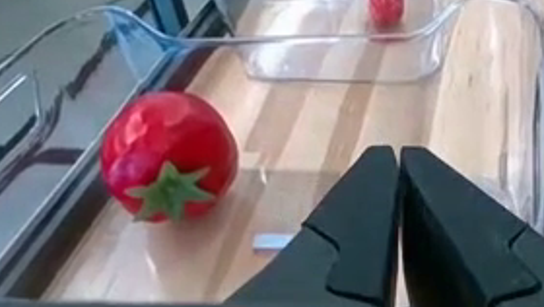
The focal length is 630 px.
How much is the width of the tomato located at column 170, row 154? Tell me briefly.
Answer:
Probably around 6.5 centimetres.
